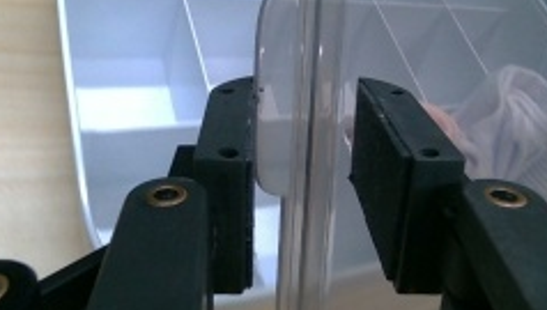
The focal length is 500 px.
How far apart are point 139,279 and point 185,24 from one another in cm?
21.1

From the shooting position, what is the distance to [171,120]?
0.28 metres

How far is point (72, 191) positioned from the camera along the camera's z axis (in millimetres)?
243

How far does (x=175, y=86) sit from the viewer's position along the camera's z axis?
0.895 ft

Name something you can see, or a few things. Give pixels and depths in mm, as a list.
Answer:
- white divided box (134, 33): 271 mm

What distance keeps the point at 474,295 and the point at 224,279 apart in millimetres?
39

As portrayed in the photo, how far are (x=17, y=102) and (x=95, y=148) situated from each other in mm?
72

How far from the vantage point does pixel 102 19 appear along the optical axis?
0.26 m

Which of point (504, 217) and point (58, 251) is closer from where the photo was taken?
point (504, 217)

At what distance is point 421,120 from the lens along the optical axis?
9.1 cm

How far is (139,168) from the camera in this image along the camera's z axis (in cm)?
24.0

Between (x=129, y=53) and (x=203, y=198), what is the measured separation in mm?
232

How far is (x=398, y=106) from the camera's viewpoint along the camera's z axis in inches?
3.75

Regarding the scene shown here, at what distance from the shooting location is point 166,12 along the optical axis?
26.3cm

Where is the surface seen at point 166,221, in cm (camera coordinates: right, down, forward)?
(-1.4, 0.9, 6.9)

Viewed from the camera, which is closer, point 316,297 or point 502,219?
point 502,219

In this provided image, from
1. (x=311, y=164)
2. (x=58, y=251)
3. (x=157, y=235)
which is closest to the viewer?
(x=157, y=235)

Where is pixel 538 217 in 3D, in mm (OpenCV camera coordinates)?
(37, 9, 69)
